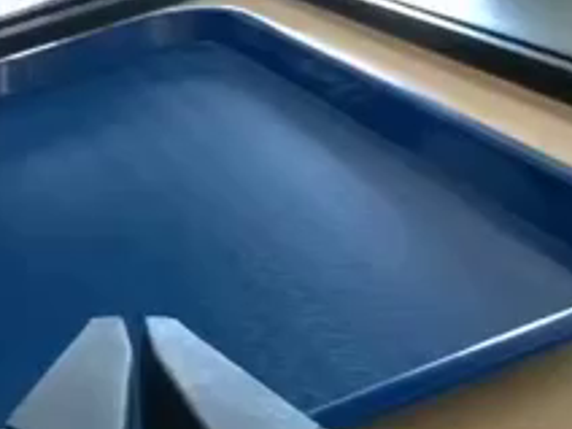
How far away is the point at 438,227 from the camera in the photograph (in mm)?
415

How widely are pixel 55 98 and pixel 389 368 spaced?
374 millimetres

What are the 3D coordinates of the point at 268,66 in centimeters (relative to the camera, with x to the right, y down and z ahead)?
(-1.4, -10.1, 61.4)

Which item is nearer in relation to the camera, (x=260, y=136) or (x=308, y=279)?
(x=308, y=279)

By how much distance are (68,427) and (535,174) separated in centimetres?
35.1

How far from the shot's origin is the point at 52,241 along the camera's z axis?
0.443 meters

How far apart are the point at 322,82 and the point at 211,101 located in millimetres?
73

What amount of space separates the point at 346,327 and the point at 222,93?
0.869ft

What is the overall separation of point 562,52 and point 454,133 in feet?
0.393

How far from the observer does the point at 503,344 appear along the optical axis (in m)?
0.306

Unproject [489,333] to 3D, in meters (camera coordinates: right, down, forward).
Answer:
(0.072, 0.044, 0.349)

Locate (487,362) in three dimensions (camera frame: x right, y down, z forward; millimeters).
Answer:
(61, 47, 302)

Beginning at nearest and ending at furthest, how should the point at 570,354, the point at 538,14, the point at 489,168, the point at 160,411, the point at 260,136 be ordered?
1. the point at 160,411
2. the point at 570,354
3. the point at 489,168
4. the point at 260,136
5. the point at 538,14

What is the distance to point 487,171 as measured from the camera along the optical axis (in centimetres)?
43.1

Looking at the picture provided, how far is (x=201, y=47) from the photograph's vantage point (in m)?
0.670

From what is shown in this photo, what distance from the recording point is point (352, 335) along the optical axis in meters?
0.356

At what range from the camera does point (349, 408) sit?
28.7 cm

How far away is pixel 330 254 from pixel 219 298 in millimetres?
54

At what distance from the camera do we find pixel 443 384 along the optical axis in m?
0.297

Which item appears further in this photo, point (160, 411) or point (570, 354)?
point (570, 354)

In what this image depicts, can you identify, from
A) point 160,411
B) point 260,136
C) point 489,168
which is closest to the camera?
point 160,411

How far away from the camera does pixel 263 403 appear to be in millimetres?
83

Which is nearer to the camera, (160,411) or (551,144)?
(160,411)
